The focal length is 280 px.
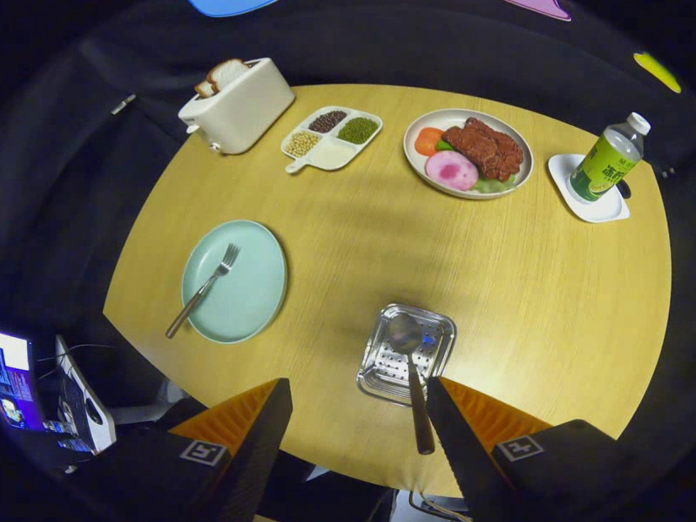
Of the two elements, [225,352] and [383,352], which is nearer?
[383,352]

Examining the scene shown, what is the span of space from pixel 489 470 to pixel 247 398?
4.38 inches

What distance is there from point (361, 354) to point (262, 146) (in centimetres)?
48.0

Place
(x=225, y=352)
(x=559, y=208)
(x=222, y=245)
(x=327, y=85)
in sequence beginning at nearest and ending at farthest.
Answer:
1. (x=559, y=208)
2. (x=225, y=352)
3. (x=222, y=245)
4. (x=327, y=85)

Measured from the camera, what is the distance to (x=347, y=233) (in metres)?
0.387

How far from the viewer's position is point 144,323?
0.451 m

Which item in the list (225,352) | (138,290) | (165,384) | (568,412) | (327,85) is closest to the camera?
(568,412)

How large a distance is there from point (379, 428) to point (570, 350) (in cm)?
27.6

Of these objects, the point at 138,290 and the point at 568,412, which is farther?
the point at 138,290

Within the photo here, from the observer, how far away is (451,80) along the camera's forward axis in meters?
0.471

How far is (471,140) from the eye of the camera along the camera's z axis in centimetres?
34.5

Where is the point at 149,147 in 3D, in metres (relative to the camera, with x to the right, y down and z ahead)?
(-0.739, -0.499, 0.746)

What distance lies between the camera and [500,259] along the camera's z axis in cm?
31.8

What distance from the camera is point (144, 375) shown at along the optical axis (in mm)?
1013

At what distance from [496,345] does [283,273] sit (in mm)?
296

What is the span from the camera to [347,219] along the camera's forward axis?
1.295ft

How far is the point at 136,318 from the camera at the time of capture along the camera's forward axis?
0.463 m

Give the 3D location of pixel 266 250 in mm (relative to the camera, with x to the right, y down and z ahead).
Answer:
(-123, -19, 404)

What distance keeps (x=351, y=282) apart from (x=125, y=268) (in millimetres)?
578

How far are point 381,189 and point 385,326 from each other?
0.752ft

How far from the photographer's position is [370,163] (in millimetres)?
419

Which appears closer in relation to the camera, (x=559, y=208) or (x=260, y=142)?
(x=559, y=208)

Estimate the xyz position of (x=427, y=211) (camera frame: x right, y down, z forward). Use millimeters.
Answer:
(109, -80, 366)
